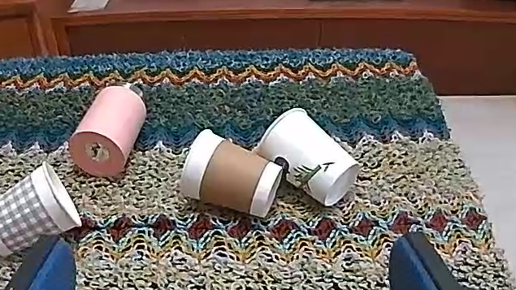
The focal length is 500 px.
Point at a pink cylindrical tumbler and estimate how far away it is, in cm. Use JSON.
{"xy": [107, 140], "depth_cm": 50.3}
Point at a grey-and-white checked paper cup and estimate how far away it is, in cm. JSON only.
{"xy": [28, 208], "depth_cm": 42.3}
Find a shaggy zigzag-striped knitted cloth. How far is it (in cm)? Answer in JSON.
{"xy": [309, 289], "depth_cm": 41.2}
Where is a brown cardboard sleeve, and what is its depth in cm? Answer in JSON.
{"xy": [230, 171], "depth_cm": 45.7}
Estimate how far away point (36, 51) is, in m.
1.486
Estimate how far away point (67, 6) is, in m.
1.614
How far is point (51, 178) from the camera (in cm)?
47.4
